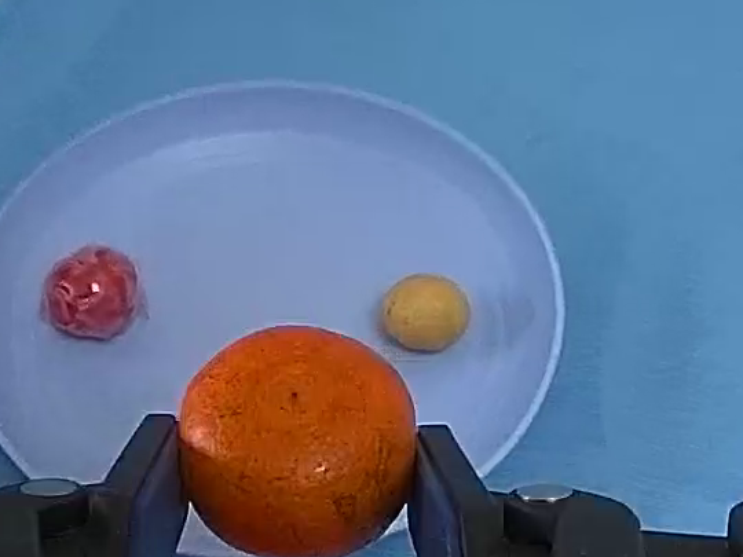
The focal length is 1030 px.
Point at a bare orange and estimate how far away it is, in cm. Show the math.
Location: (299, 460)
Edges: (179, 444), (417, 444)
Span in the image = 417 - 179 = 238 px
True span ≈ 3.1 cm
Distance = focal length · true span / span in the image = 1030 · 3.1 / 238 = 13.4 cm
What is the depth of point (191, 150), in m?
0.401
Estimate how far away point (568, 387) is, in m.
0.336
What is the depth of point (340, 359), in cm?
14.0
